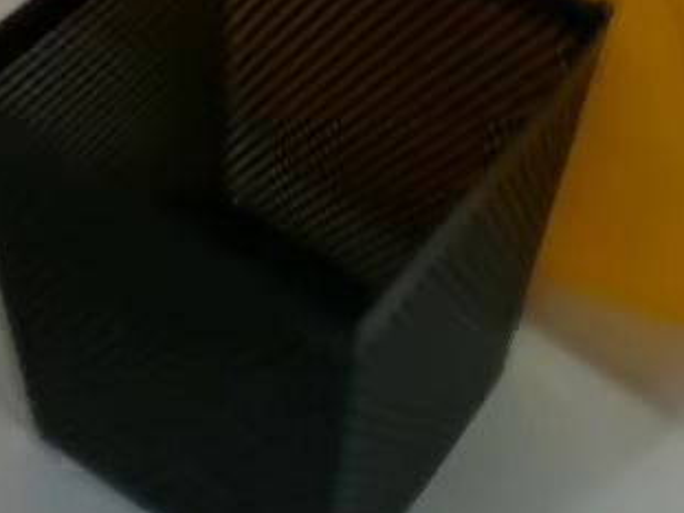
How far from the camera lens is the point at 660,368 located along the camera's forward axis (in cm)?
29.5

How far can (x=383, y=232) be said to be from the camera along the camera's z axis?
10.96 inches

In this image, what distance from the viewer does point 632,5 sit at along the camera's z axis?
0.223 meters

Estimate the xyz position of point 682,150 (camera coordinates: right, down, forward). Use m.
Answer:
(0.060, -0.019, 0.243)

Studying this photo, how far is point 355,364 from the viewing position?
0.176 meters

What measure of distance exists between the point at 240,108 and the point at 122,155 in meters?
0.036

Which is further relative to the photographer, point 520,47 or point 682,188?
point 682,188

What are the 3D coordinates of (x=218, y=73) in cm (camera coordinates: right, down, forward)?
(-2.4, -3.6, 26.1)

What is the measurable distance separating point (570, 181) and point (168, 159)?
0.080m

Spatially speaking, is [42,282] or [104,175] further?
[42,282]

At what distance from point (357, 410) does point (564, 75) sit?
0.058 meters

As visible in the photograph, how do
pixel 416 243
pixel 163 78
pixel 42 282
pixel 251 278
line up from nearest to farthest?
pixel 251 278, pixel 42 282, pixel 163 78, pixel 416 243

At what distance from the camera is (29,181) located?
19.3 cm

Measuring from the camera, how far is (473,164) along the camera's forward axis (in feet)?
0.812

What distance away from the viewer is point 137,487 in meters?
0.258

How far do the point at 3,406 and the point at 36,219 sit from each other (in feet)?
0.301

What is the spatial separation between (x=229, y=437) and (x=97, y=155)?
0.057m

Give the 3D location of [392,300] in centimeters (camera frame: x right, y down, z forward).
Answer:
(0.7, 0.6, 17.7)

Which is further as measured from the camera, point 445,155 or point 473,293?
point 445,155

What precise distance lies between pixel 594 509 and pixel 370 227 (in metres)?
0.072

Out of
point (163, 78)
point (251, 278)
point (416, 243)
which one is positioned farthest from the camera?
point (416, 243)

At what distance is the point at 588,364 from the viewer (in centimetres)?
29.4

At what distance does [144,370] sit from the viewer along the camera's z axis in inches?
8.53
